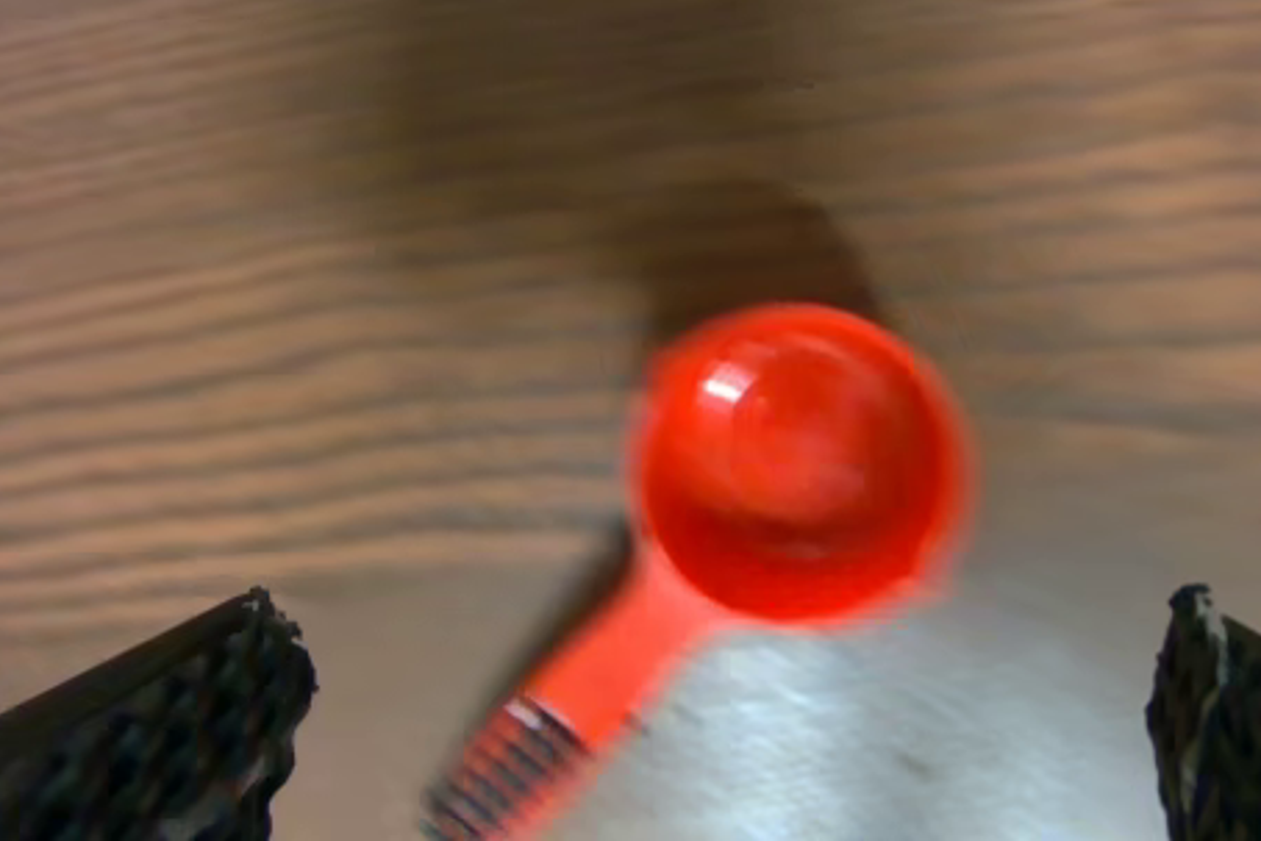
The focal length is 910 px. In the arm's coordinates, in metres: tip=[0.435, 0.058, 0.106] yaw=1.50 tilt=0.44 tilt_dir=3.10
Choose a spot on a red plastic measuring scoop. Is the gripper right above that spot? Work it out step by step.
Red plastic measuring scoop: pixel (801, 470)
Going straight down, the gripper lands at: (740, 484)
Offset right in the picture ≈ 0.014 m
Offset up in the picture ≈ 0.004 m
Picture right, in the arm's axes = (cos(yaw), sin(yaw)) = (cos(1.50), sin(1.50)) = (0.071, 0.997)
Picture up, in the arm's axes = (-sin(yaw), cos(yaw)) = (-0.997, 0.071)
Move = offset right × picture right + offset up × picture up = 0.014 × (0.071, 0.997) + 0.004 × (-0.997, 0.071) = (-0.003, 0.014) m
Target = tip + move = (0.435, 0.058) + (-0.003, 0.014) = (0.432, 0.072) m
Length of the move = √((-0.003)² + 0.014²) = 0.014 m
Lined up (within 0.02 m)? 0.014 < 0.02, so yes
